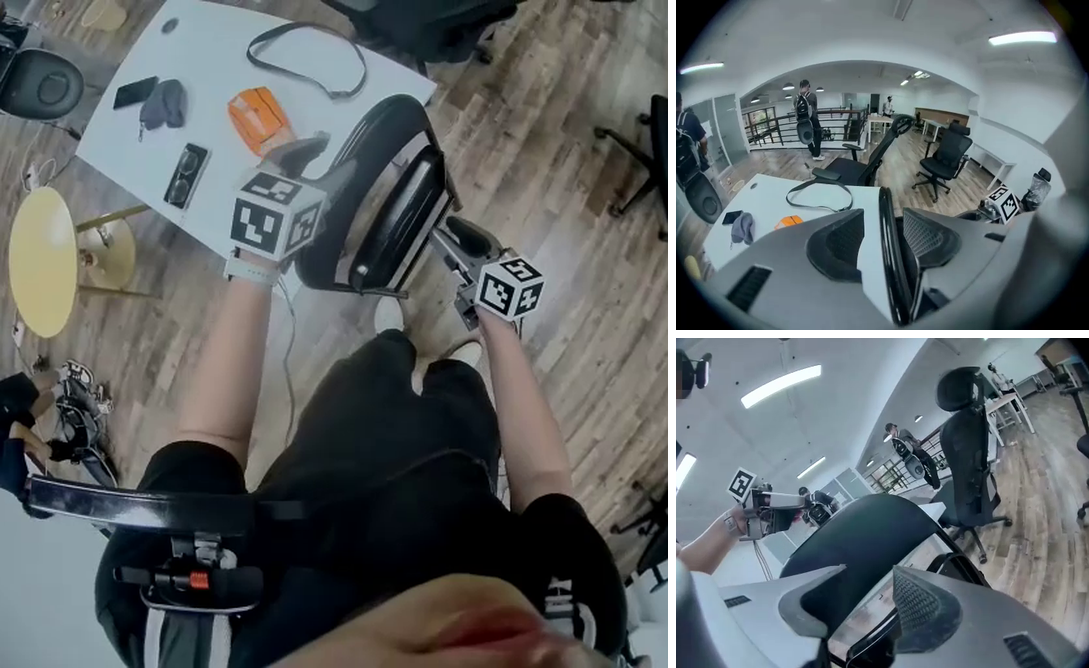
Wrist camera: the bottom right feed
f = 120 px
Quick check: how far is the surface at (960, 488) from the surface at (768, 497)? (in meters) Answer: About 0.752 m.
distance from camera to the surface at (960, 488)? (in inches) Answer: About 21.8 in.
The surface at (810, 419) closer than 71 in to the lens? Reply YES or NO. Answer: NO.
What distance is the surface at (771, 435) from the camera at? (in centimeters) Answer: About 195.3 cm.
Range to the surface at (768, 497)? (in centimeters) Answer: About 19.6 cm.
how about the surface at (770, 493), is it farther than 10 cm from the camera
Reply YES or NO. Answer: YES.
